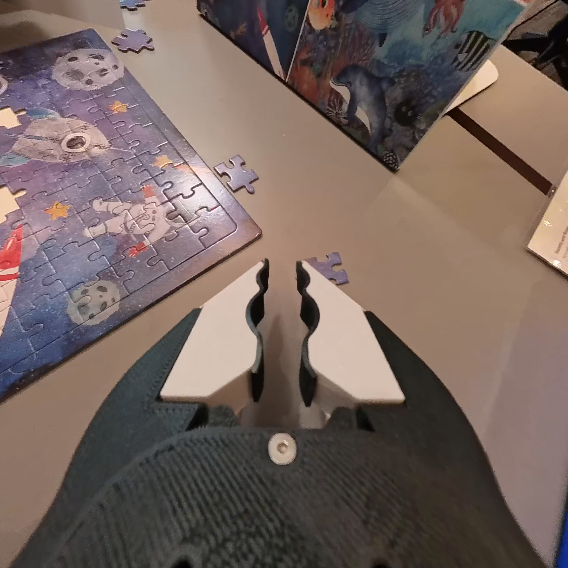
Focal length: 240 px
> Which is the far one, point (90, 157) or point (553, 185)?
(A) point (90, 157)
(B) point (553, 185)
B
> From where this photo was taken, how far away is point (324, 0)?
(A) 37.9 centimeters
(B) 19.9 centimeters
B
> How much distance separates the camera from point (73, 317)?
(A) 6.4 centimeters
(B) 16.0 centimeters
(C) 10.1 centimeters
B
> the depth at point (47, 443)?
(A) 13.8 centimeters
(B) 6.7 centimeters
A
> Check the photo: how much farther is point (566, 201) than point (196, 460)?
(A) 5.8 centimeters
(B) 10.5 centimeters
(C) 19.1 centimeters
C
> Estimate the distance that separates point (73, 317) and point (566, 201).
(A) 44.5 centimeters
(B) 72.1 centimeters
A
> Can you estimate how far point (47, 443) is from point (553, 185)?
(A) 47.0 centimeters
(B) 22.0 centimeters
A
